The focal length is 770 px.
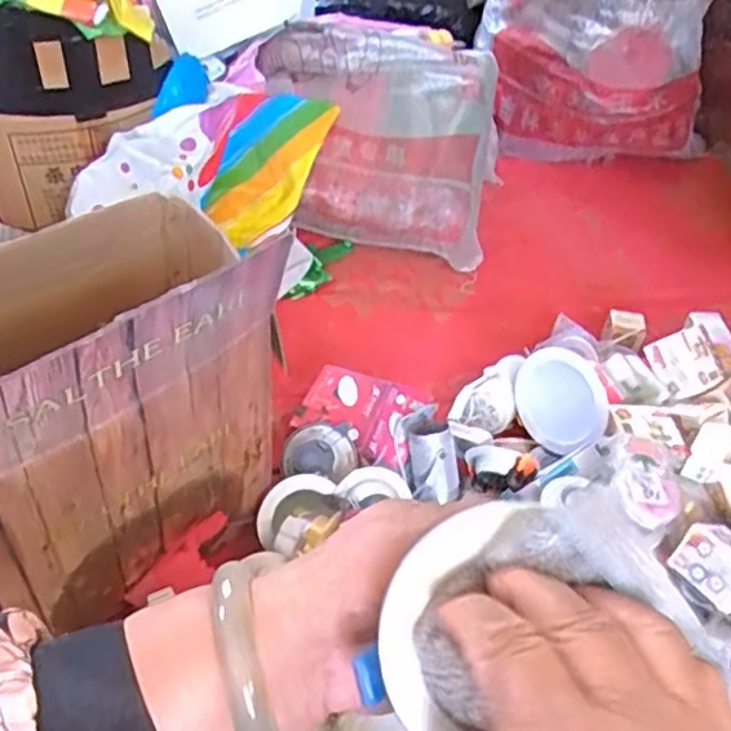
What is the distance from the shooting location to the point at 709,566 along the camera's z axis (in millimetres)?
735

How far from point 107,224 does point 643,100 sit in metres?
1.110

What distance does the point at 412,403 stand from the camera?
3.237ft

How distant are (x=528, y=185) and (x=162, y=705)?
5.016 ft

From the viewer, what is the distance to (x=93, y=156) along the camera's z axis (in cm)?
117.6

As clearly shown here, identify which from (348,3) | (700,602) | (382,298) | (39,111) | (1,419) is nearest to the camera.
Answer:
(1,419)

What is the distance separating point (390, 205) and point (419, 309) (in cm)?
17.6

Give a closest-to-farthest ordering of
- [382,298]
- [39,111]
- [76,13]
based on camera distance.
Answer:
[76,13] < [39,111] < [382,298]

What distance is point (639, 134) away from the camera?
1.563 metres

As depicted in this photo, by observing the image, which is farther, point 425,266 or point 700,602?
point 425,266

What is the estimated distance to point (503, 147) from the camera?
63.12 inches

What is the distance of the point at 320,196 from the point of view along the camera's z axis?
4.164 feet

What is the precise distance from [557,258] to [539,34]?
41.2cm

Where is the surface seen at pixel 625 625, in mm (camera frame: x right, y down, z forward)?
(73, 73, 216)

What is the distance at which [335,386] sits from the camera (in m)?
1.035

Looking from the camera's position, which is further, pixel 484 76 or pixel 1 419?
pixel 484 76

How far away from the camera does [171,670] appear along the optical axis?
271mm

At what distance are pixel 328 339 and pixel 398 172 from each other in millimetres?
326

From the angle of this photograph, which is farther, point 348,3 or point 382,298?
point 348,3

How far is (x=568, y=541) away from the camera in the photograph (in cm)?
23.7

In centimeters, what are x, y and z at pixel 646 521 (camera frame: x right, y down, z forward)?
(28.8, 15.9, 79.1)

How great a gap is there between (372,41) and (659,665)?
1.227 meters

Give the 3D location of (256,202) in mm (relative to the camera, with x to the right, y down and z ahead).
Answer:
(-181, -272, 1282)
